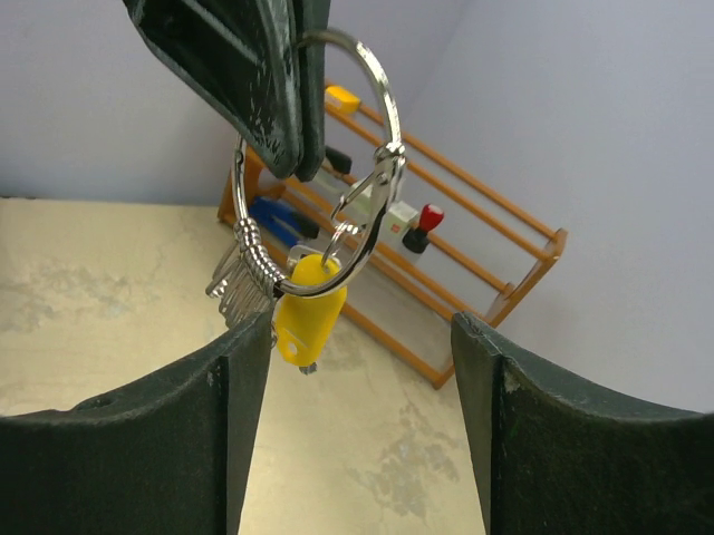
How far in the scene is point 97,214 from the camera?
27.02 inches

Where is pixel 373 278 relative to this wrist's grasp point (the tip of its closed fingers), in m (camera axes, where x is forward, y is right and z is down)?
(0.723, 0.018, -0.007)

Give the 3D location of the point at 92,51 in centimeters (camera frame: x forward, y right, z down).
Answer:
(58.8, -37.1, -30.2)

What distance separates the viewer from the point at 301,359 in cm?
17.6

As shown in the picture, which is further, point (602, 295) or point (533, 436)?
point (602, 295)

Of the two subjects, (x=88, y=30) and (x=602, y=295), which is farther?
(x=602, y=295)

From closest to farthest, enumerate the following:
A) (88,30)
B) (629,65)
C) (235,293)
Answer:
1. (235,293)
2. (88,30)
3. (629,65)

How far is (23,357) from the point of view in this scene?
484 mm

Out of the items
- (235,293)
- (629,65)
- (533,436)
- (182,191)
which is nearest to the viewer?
(533,436)

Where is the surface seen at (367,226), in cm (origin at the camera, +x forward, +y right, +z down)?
(12.2, 0.1, -1.3)

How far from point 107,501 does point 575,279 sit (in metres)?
0.739

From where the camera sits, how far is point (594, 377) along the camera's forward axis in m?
0.679

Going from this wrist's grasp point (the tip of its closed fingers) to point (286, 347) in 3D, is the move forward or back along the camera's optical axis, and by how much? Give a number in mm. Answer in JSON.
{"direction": "forward", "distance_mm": 25}

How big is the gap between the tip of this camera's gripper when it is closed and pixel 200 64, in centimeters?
10.9

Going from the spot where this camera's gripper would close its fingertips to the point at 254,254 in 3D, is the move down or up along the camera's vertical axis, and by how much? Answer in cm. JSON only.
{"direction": "up", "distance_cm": 2.3}

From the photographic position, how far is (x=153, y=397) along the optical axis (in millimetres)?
78

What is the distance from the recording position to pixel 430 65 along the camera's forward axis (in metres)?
0.881

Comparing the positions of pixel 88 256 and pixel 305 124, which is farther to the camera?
pixel 88 256

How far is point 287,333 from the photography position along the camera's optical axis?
17.1cm

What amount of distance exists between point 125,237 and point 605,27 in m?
0.798

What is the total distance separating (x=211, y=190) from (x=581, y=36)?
2.263 feet

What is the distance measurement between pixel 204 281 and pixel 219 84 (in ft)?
1.854

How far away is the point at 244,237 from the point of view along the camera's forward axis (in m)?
0.173

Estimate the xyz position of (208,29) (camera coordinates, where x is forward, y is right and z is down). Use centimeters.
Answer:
(14.9, -5.4, -8.4)

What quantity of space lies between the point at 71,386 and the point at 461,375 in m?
0.507

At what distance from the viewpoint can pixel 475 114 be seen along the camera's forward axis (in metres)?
0.830

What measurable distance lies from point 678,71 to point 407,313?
549 mm
